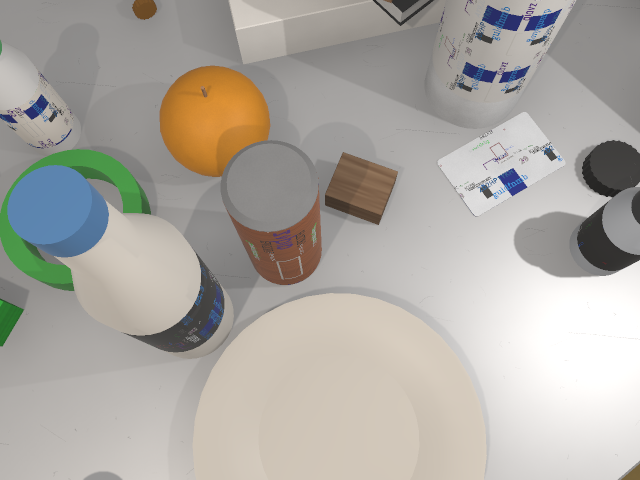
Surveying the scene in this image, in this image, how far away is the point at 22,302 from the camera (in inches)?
17.24

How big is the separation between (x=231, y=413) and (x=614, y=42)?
1.390ft

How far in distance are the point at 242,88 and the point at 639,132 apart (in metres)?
0.311

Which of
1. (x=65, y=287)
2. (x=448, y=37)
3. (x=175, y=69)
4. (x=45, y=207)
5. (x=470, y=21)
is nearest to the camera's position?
(x=45, y=207)

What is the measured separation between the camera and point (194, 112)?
40.1cm

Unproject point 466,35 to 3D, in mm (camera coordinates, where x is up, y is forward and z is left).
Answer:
(130, 380, -93)

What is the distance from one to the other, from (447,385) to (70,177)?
283mm

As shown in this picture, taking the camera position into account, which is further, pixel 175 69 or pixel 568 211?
pixel 175 69

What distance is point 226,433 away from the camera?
1.302 feet

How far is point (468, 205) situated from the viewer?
454 millimetres

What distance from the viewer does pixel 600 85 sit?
484 millimetres

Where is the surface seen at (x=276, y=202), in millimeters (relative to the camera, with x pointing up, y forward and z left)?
(20, 315, 23)

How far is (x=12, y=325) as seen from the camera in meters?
0.430

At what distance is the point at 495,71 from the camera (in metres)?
0.397

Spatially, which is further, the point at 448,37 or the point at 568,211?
the point at 568,211

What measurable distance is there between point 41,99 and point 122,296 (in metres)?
0.218

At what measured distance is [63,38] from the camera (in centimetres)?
50.5
